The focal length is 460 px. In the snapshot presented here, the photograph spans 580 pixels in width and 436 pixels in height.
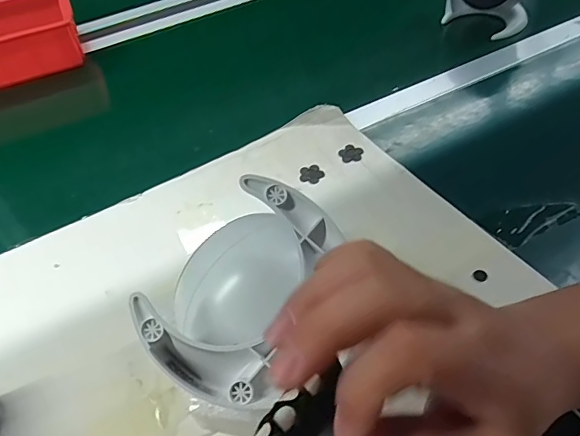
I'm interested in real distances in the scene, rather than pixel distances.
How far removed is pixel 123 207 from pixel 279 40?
51.9 centimetres

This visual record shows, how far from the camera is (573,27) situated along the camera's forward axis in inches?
24.63

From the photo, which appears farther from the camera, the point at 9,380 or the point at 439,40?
the point at 439,40

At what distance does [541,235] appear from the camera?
401 mm

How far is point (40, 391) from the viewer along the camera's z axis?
0.352 metres

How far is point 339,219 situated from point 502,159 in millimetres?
178

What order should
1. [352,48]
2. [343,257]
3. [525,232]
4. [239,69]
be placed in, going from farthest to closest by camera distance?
[239,69] → [352,48] → [525,232] → [343,257]

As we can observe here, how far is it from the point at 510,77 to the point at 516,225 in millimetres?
390

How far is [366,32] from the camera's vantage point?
2.542ft

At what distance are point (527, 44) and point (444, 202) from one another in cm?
39.0

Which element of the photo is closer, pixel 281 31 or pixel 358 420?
pixel 358 420

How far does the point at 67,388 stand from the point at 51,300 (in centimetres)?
9.4

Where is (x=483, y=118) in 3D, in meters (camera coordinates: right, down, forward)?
(0.218, -0.112, 0.517)

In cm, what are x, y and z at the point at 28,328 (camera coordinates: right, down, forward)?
(-22.5, 9.5, 39.3)

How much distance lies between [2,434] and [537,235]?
45.5 cm

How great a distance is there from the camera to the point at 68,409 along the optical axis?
339 millimetres

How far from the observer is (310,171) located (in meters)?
0.493

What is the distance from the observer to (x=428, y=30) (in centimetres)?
72.3

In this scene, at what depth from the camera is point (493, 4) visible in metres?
0.634

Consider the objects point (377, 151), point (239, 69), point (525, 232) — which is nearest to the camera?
point (525, 232)

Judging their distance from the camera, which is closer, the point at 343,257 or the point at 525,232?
the point at 343,257

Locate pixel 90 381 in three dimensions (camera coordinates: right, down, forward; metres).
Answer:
(-0.154, 0.126, 0.352)

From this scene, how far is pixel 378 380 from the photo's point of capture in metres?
0.134
